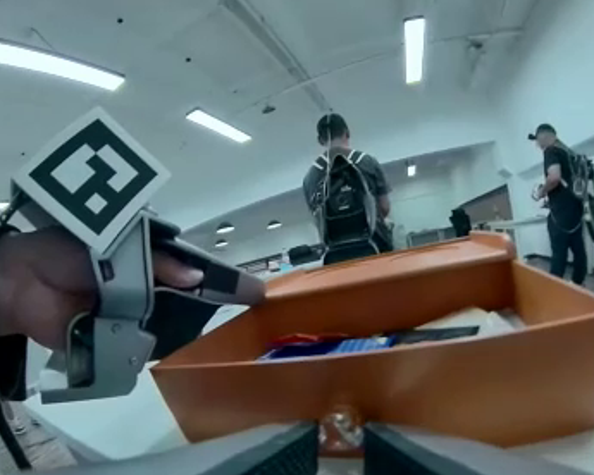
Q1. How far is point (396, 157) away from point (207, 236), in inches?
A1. 171.7 inches

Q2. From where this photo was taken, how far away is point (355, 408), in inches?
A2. 3.8 inches

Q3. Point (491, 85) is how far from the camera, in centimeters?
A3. 340.3 centimeters

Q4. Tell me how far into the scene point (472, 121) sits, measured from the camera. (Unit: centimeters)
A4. 377.7 centimeters

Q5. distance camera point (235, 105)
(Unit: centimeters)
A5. 432.9 centimeters

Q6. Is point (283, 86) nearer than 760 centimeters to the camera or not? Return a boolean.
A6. true

